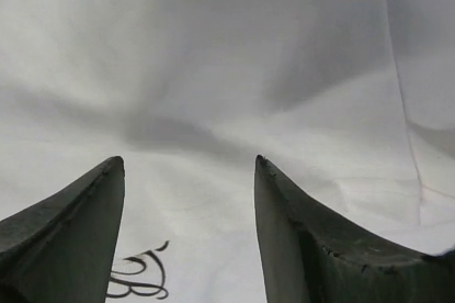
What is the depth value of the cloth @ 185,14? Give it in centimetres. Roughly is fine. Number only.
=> 14
